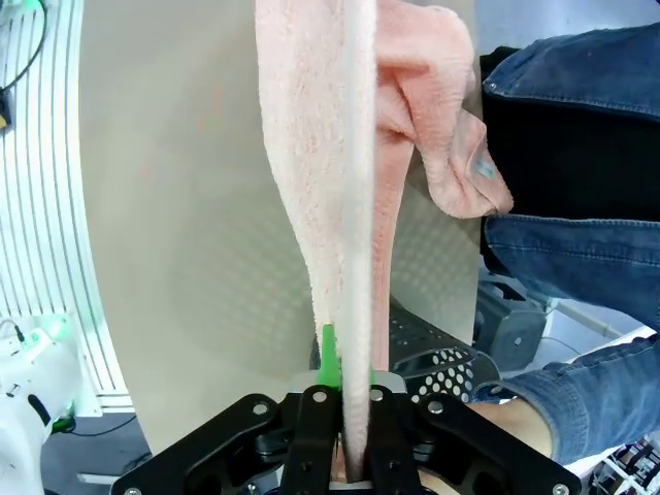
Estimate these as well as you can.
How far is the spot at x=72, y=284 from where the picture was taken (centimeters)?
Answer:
58
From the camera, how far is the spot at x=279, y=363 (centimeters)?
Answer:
56
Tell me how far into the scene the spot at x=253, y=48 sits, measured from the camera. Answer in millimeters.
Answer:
436
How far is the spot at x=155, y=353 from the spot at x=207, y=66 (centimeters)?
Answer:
42
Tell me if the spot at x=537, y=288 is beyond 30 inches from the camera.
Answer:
no
